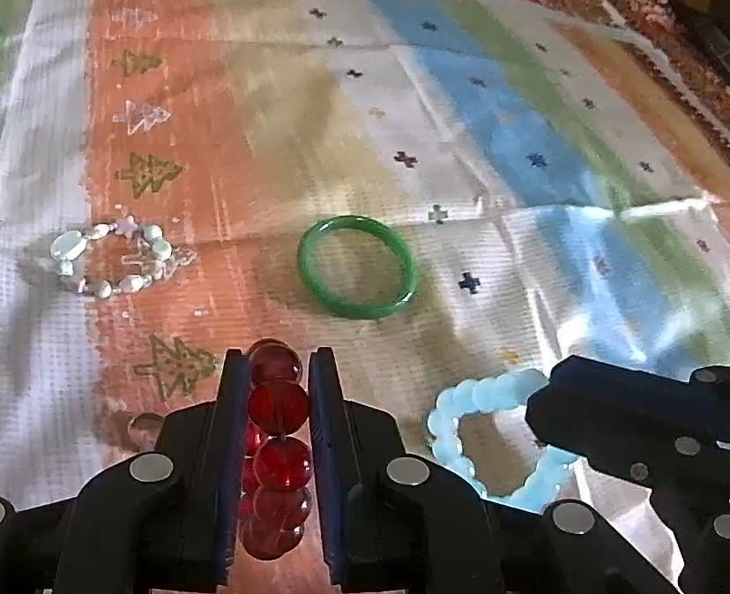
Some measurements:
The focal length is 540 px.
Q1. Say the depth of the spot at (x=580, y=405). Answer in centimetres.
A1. 13.7 centimetres or so.

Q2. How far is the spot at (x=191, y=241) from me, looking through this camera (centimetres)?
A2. I'd say 30.3 centimetres.

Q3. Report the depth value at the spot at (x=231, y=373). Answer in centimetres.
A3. The spot at (x=231, y=373) sits about 10.9 centimetres away.

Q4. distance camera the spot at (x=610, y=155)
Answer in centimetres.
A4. It's 53.1 centimetres away.

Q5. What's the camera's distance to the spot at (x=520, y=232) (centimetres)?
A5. Its depth is about 39.5 centimetres.

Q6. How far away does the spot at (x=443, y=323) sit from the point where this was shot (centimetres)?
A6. It's roughly 32.7 centimetres from the lens.

